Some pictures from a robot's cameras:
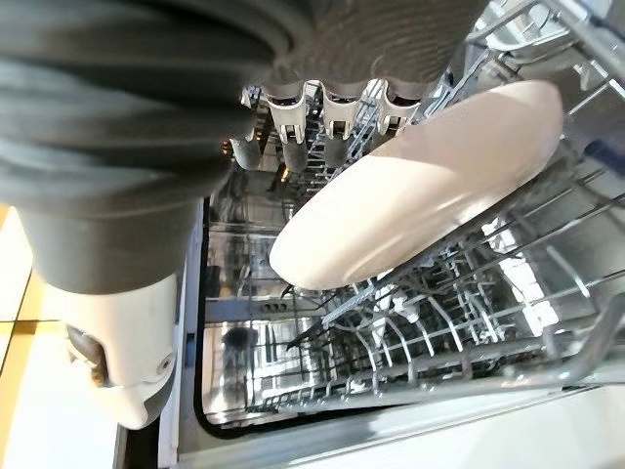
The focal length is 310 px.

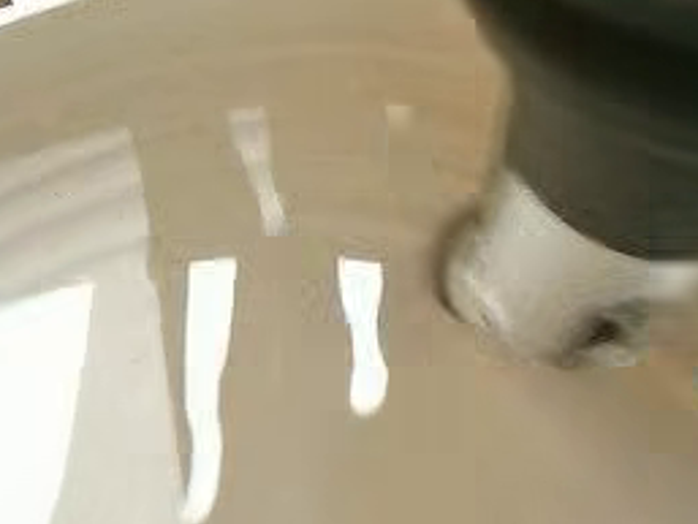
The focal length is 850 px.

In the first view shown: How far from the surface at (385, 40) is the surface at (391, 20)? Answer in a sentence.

The real-world distance between the surface at (391, 20) and the surface at (385, 40) is approximately 5 millimetres.

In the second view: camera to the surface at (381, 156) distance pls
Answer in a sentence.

From where the picture was taken, the surface at (381, 156) is about 107 millimetres away.

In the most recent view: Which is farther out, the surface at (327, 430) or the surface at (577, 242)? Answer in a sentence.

Of the surface at (327, 430) and the surface at (577, 242), the one sitting further away is the surface at (327, 430).

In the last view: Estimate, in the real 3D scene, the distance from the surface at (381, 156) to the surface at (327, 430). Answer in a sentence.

distance from the surface at (381, 156) to the surface at (327, 430) is roughly 34 millimetres

